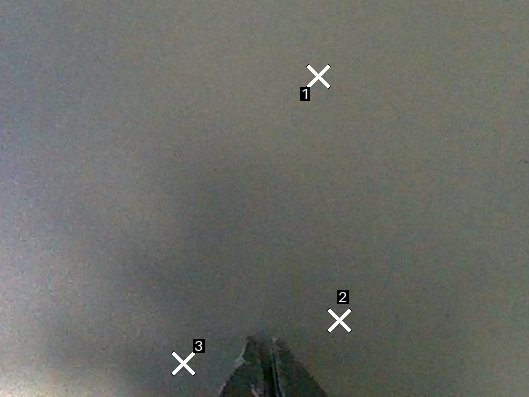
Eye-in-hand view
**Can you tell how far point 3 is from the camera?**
Roughly 10.3 centimeters.

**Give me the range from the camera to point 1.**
Roughly 11.1 centimeters.

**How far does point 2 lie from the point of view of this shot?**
Roughly 11.0 centimeters.

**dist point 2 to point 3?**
Roughly 2.9 centimeters.

